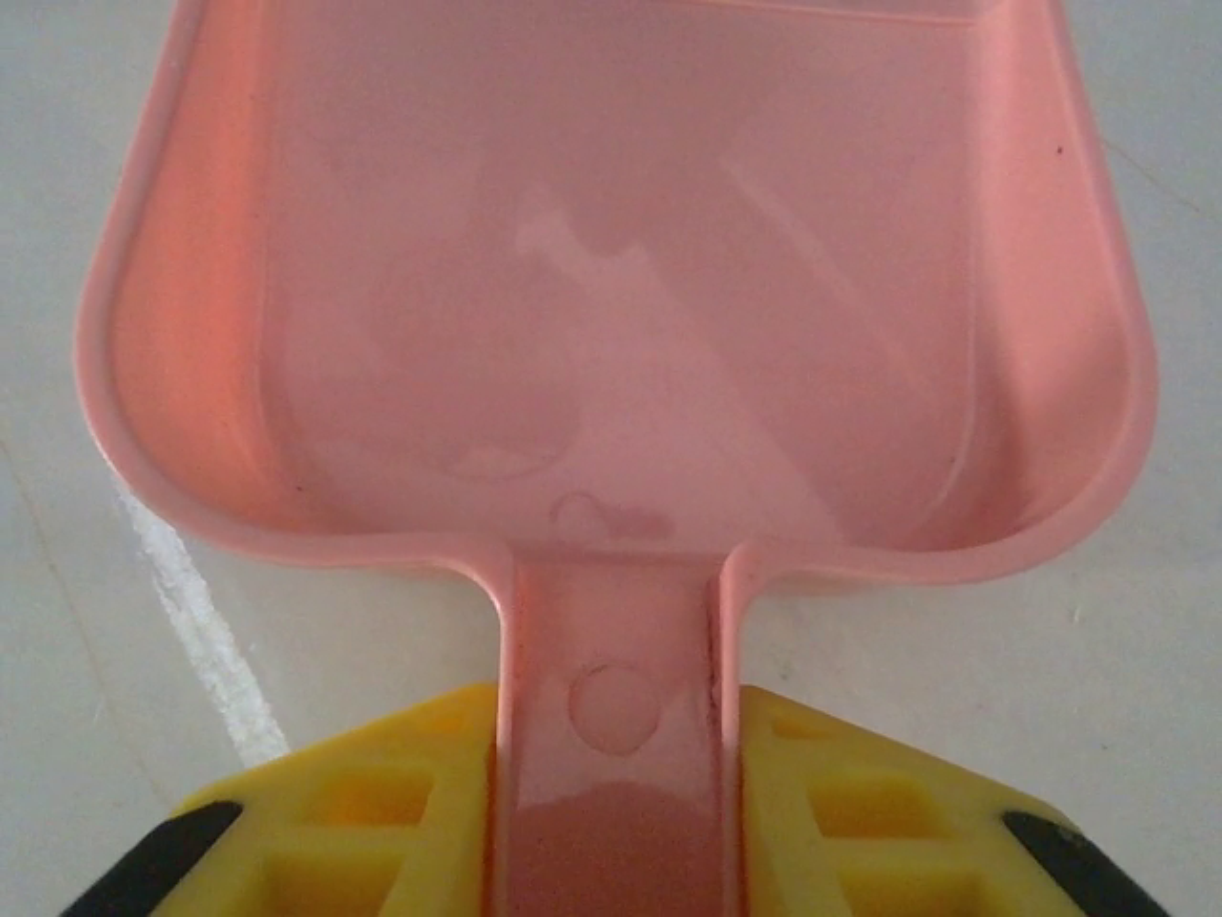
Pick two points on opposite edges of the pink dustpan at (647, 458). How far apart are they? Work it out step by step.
Actual size: about 12.3 cm
Edges: (111, 458), (1142, 458)
Apparent size = 1142 - 111 = 1031 px
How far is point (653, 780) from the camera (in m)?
0.075
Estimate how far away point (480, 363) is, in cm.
12.7
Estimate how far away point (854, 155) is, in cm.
14.0
